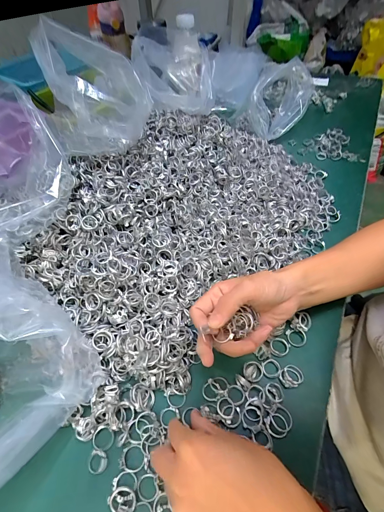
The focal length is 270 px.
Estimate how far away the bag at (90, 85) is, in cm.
40.0
